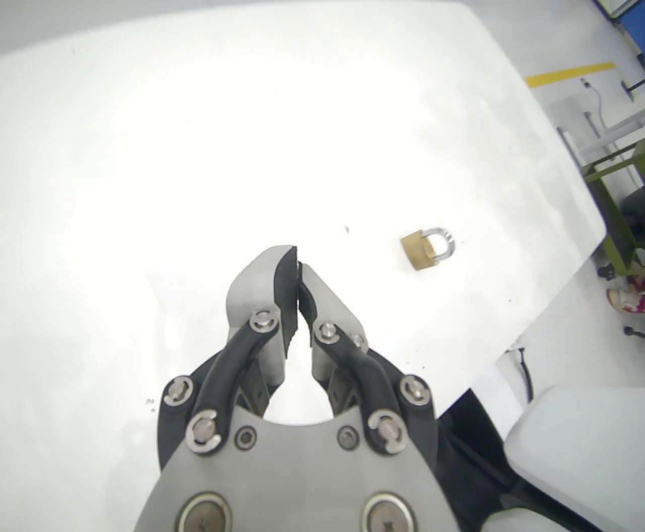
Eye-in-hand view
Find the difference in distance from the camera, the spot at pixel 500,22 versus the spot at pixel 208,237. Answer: 146.2 centimeters
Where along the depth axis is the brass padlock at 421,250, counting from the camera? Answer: 28.0 centimeters
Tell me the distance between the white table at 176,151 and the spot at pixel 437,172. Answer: 34.4 centimeters
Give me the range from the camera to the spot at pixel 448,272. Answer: 31.7 centimeters
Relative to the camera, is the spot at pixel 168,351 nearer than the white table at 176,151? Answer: Yes
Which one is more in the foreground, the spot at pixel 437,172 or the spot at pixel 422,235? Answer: The spot at pixel 422,235
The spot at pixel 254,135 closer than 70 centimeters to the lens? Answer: Yes
